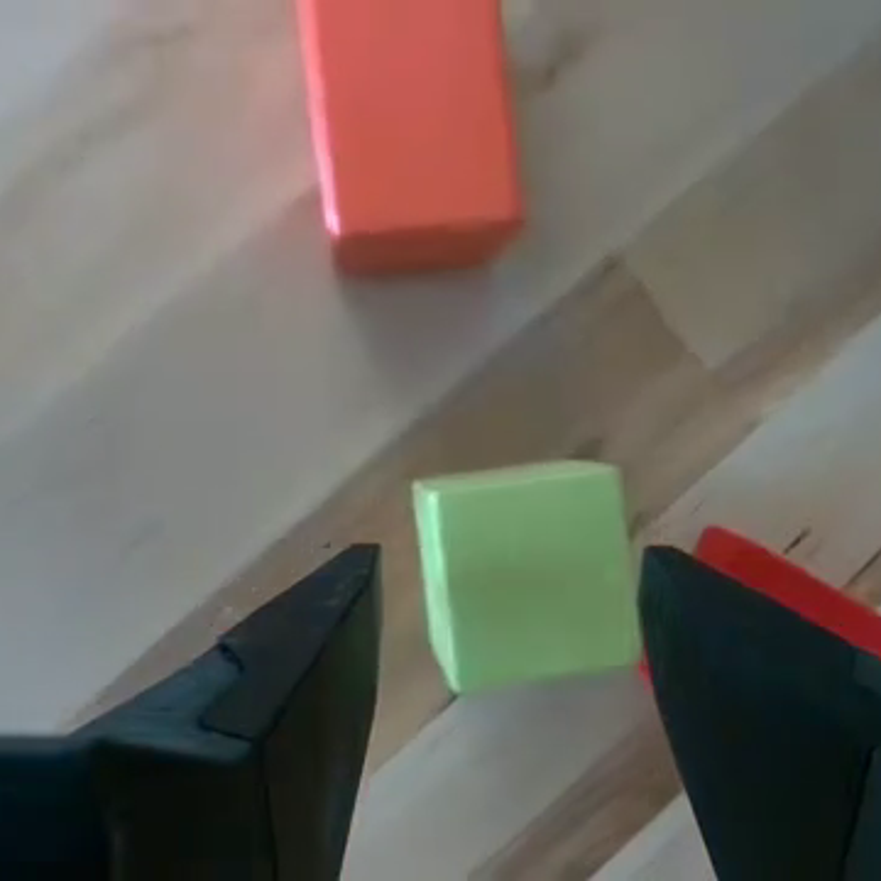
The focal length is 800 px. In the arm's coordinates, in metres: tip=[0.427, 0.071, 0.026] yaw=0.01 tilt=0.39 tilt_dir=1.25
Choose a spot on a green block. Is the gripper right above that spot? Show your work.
Green block: at (522, 568)
Where the gripper would land: (519, 581)
Error right in the picture ≈ 0.000 m
Error up in the picture ≈ 0.002 m
Picture right, in the arm's axes = (cos(yaw), sin(yaw)) = (cos(0.01), sin(0.01)) = (1.000, 0.010)
Picture up, in the arm's axes = (-sin(yaw), cos(yaw)) = (-0.010, 1.000)
Move = error right * picture right + error up * picture up = 0.000 * (1.000, 0.010) + 0.002 * (-0.010, 1.000) = (0.000, 0.002) m
Goal = tip + move = (0.427, 0.071) + (0.000, 0.002) = (0.427, 0.073) m
Distance to move = sqrt(0.000^2 + 0.002^2) = 0.002 m
Lined up (within 0.02 m)? 0.002 < 0.02, so yes
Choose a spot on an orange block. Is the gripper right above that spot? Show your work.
Orange block: at (405, 123)
Where the gripper would land: (519, 581)
Error right in the picture ≈ -0.017 m
Error up in the picture ≈ 0.065 m
Picture right, in the arm's axes = (cos(yaw), sin(yaw)) = (cos(0.01), sin(0.01)) = (1.000, 0.010)
Picture up, in the arm's axes = (-sin(yaw), cos(yaw)) = (-0.010, 1.000)
Move = error right * picture right + error up * picture up = -0.017 * (1.000, 0.010) + 0.065 * (-0.010, 1.000) = (-0.018, 0.065) m
Goal = tip + move = (0.427, 0.071) + (-0.018, 0.065) = (0.409, 0.136) m
Distance to move = sqrt((-0.018)^2 + 0.065^2) = 0.067 m
Lined up (within 0.02 m)? 0.067 >= 0.02, so no
